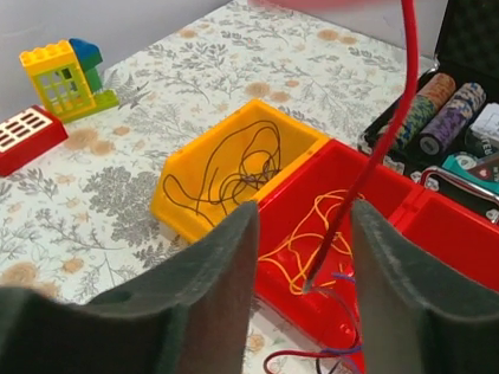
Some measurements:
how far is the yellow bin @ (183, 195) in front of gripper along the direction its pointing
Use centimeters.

21.9cm

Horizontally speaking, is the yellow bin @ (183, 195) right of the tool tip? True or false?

False

